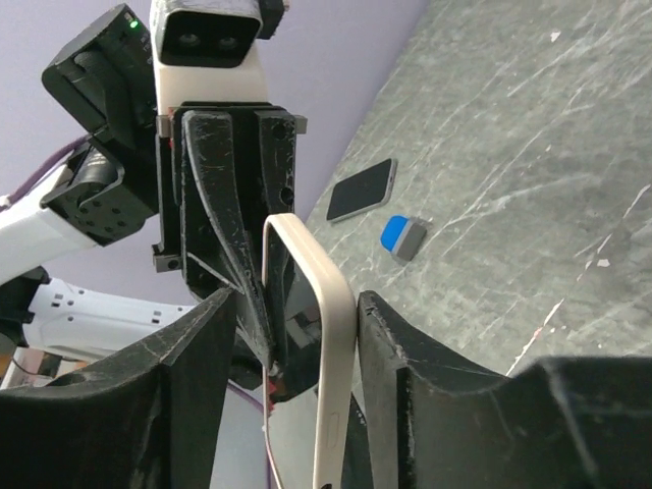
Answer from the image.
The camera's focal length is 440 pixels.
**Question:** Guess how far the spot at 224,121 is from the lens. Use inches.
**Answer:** Approx. 8 inches.

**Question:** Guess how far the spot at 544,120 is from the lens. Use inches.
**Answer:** Approx. 17 inches.

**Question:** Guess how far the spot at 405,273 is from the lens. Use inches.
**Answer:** Approx. 20 inches.

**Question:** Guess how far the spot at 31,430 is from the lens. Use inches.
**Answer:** Approx. 2 inches.

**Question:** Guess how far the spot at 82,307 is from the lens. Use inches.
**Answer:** Approx. 19 inches.

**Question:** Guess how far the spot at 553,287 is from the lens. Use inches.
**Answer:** Approx. 14 inches.

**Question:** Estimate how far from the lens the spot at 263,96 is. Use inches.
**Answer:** Approx. 9 inches.

